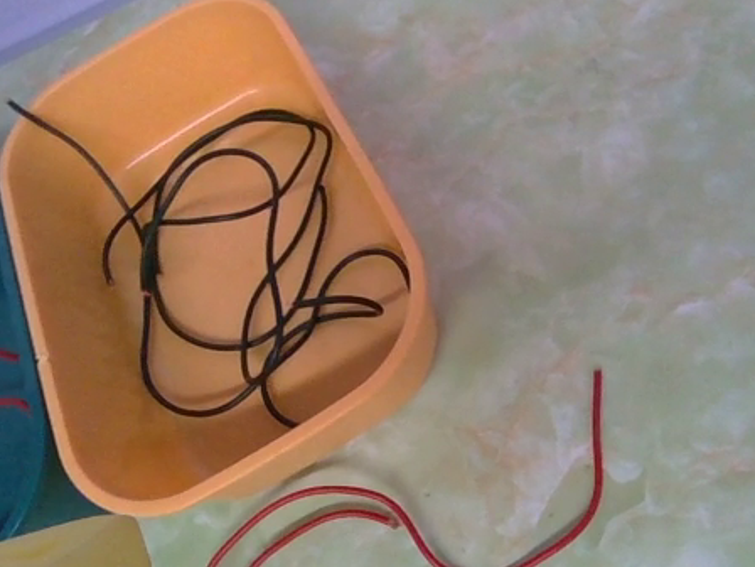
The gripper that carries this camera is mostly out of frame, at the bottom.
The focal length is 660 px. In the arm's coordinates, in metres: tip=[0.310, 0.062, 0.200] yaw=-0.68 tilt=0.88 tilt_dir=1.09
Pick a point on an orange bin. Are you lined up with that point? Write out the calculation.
Orange bin: pixel (221, 59)
Spot straight below the gripper: (586, 564)
Gap right in the picture ~ -0.171 m
Gap up in the picture ~ 0.263 m
Picture right, in the arm's axes = (cos(yaw), sin(yaw)) = (cos(-0.68), sin(-0.68)) = (0.778, -0.629)
Picture up, in the arm's axes = (-sin(yaw), cos(yaw)) = (0.629, 0.778)
Move = gap right * picture right + gap up * picture up = -0.171 * (0.778, -0.629) + 0.263 * (0.629, 0.778) = (0.032, 0.312) m
Goal = tip + move = (0.310, 0.062) + (0.032, 0.312) = (0.342, 0.374) m
Length of the move = sqrt(0.032**2 + 0.312**2) = 0.314 m
Lined up (within 0.02 m)? 0.314 >= 0.02, so no
